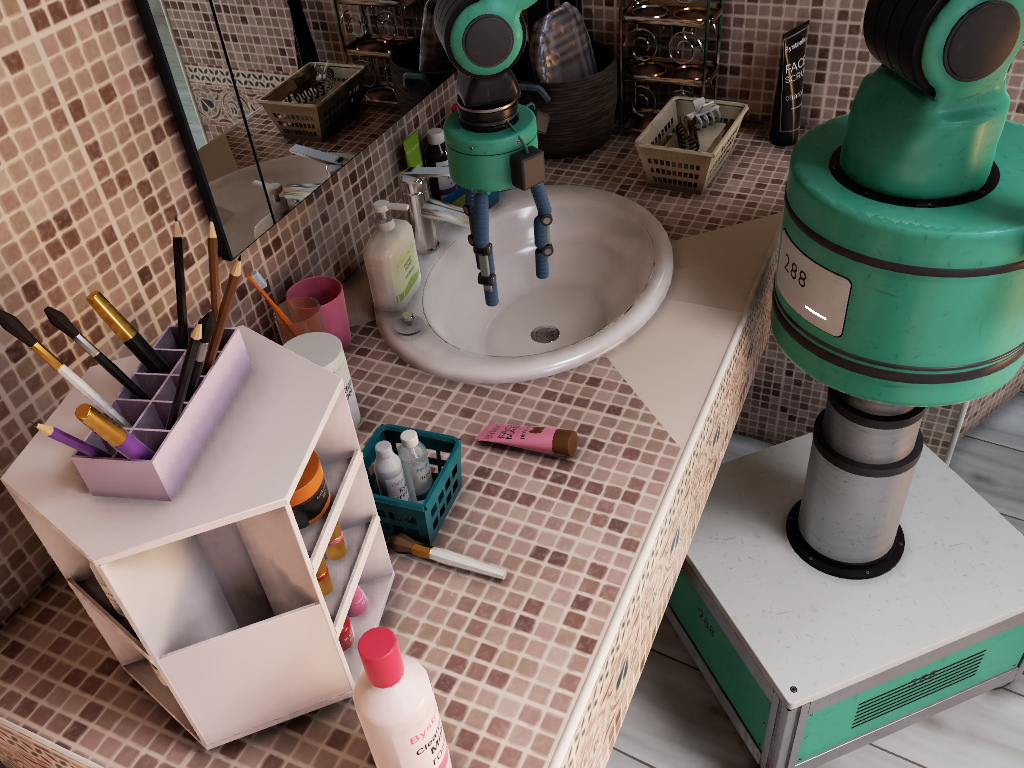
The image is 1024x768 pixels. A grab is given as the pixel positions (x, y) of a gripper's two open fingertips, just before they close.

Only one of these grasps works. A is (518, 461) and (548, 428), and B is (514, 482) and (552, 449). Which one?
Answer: A

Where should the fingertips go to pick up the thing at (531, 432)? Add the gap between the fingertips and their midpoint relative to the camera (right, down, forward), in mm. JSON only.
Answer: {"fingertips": [[497, 459], [540, 424]], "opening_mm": 79, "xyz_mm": [10, 71, 1107]}

